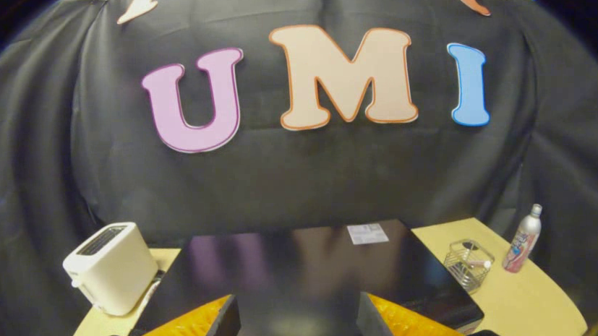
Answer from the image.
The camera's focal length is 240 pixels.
Input: How far is the spot at (270,61) away from the spot at (457,298) (inches)? Round it. Spell it out.
Output: Twenty-five inches.
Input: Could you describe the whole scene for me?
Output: A gripper with orange-yellow pads reaches in from the bottom of the view, toward a yellow table with a glossy black panel in the middle. A white toaster sits on the left, while a small wire basket and a spray-can-like bottle stand on the right. Behind it all, a dark cloth carries big pink, tan and blue letters reading UMI.
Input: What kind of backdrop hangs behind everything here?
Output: Black cloth with colourful cut-out letters
Input: What distance separates the cream-white toaster @ (110,267) from the camera (inches)? Round it. Spell it out.
Output: Twelve inches.
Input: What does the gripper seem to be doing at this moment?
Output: Nothing clear yet; its jaws look empty
Input: What is the Euclidean distance between the spot at (401,280) and the cream-white toaster @ (110,267) (inches)? Round it. Spell it out.
Output: Nineteen inches.
Input: The spot at (454,157): less than 40 inches from camera?
Output: Yes.
